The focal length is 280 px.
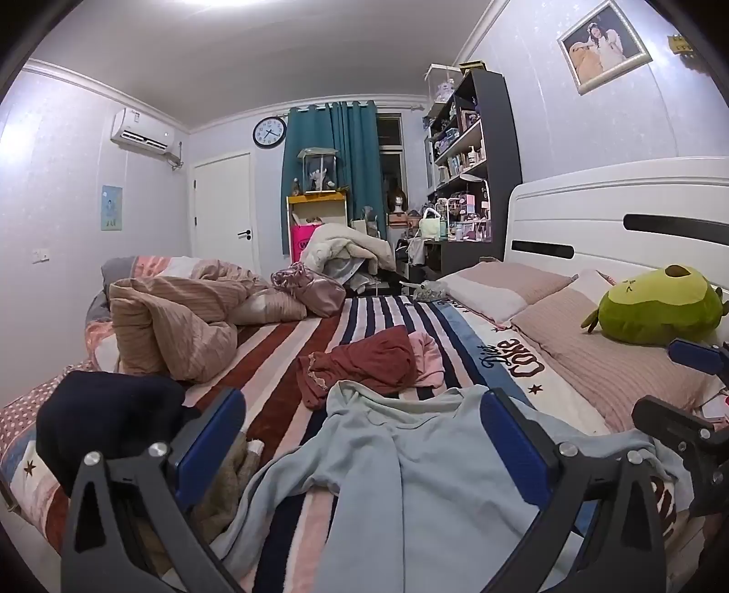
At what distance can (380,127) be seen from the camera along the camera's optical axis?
9.138ft

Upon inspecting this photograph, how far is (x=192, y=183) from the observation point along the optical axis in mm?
2791

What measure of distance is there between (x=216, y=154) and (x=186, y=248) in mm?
1230

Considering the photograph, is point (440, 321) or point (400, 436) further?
point (440, 321)

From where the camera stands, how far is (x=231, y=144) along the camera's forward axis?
2.705 meters

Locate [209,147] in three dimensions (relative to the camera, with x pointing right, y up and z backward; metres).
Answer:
(-1.918, 2.027, -2.687)

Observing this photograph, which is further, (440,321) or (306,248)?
(306,248)

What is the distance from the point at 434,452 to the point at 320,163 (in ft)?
9.444

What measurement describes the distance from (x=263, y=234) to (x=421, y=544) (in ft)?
10.595

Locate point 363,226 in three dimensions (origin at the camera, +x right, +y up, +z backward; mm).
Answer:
(5, 856, -2819)

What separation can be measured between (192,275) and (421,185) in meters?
2.709

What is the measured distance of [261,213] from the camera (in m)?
2.941

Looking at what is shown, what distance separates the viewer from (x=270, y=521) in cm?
25.4

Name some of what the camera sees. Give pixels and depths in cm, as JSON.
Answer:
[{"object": "crumpled dark red garment", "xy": [365, 360], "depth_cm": 60.6}, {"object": "bed", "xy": [291, 345], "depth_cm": 85.1}]

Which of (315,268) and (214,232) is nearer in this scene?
(315,268)

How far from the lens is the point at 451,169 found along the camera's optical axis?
216.6 centimetres

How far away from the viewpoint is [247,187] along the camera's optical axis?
112.43 inches

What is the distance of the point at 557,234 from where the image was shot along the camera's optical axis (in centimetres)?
100.5
